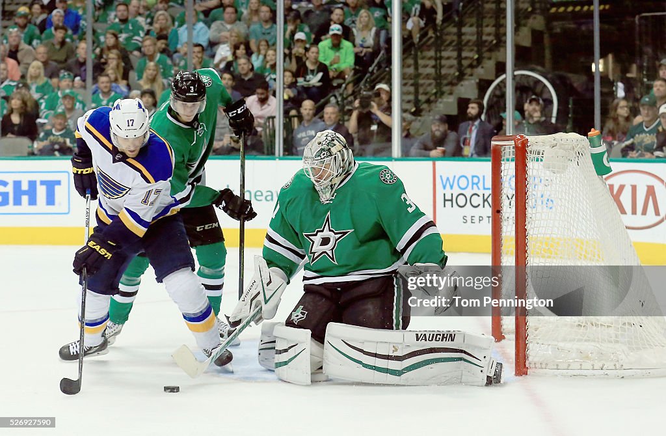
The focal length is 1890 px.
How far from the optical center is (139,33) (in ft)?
56.0

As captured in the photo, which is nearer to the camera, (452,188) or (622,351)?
(622,351)

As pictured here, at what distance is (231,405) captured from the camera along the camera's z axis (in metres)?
5.86

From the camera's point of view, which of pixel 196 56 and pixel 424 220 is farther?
pixel 196 56

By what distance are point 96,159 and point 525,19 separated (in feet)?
27.6

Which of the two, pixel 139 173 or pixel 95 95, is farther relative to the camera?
pixel 95 95

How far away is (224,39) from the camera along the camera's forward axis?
16469 millimetres

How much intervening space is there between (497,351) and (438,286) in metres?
1.18

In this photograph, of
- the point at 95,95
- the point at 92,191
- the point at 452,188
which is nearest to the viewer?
the point at 92,191

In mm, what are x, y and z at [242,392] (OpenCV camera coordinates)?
(-295, 569, 6180)

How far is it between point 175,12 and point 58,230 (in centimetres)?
295

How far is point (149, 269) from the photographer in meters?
12.6

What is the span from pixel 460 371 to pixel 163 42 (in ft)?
35.6

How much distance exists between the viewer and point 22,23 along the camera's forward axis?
17.1 m

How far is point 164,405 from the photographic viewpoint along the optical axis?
587 cm

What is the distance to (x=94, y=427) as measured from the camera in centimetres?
533

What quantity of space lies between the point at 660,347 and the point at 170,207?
72.4 inches

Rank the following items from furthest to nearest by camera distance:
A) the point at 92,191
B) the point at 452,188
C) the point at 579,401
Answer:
the point at 452,188 → the point at 92,191 → the point at 579,401

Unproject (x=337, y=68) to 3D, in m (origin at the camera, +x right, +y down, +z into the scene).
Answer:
(0.04, -1.25, 15.82)

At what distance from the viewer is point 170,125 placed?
7.34 meters

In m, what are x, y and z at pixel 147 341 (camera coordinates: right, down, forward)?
(-0.78, 0.52, 7.95)

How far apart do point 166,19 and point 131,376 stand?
10.6 meters

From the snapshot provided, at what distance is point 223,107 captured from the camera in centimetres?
809
